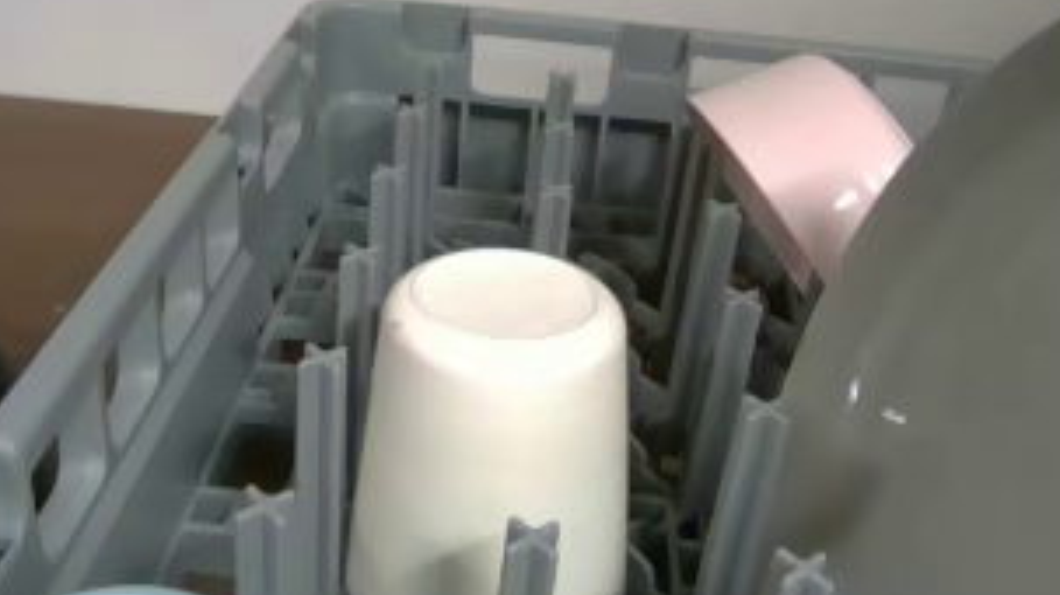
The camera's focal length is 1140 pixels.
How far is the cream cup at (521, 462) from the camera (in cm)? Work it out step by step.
True span ≈ 6.5 cm
Edge pixels: (356, 457), (626, 466)
Apparent span = √((626 - 356)² + (466 - 457)²) = 270 px
Distance from the camera = focal length · true span / apparent span = 1140 · 6.5 / 270 = 27.4 cm
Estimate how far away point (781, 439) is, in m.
0.283
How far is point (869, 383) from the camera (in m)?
0.320
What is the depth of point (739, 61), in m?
0.504
